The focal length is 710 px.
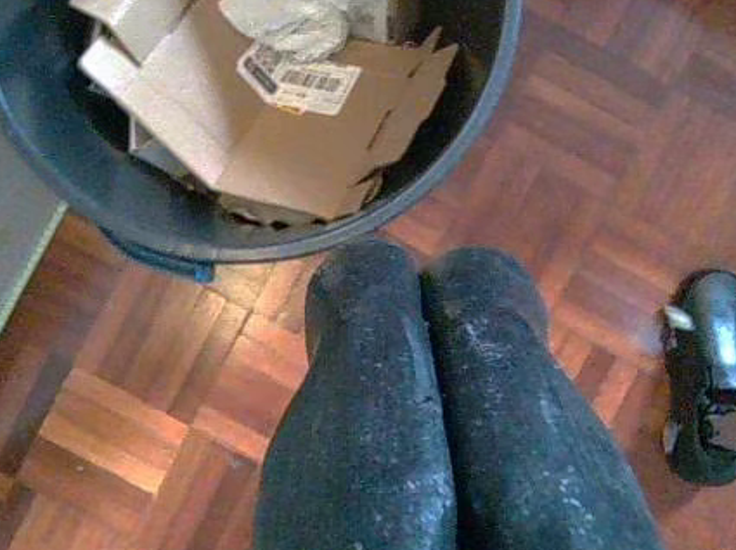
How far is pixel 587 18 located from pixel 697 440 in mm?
409

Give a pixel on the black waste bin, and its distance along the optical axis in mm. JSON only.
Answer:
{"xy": [490, 21], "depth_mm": 390}

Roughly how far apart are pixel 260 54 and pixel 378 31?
0.092 meters

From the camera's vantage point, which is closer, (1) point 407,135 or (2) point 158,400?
(1) point 407,135

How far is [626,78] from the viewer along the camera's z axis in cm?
65.8

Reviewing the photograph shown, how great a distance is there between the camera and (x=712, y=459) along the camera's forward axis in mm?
657

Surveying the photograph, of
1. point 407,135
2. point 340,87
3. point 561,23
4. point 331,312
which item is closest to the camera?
point 331,312

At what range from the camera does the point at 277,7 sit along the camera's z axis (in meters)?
0.506

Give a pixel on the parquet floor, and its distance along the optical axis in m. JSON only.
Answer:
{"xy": [707, 89], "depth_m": 0.660}

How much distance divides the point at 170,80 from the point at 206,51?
3.8 cm

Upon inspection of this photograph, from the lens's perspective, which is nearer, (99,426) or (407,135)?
(407,135)

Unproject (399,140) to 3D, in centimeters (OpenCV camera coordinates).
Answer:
(2.1, -8.8, 45.6)

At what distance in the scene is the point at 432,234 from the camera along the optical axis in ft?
2.179

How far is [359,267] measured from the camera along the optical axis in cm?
8.8

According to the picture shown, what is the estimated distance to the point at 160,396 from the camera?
663mm

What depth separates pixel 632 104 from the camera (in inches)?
25.97

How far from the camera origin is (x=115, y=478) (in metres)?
0.665

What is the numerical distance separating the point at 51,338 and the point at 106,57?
31.4cm

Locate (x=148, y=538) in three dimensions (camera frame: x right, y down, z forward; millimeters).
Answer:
(-206, 248, 668)
